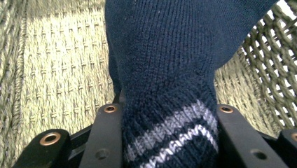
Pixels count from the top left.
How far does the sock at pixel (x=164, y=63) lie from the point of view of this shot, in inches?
3
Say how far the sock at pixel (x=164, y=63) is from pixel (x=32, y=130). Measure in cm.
15
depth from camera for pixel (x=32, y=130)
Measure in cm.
15
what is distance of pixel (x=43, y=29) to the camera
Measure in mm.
184
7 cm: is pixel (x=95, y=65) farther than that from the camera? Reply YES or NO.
YES
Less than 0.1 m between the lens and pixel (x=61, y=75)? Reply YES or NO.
NO
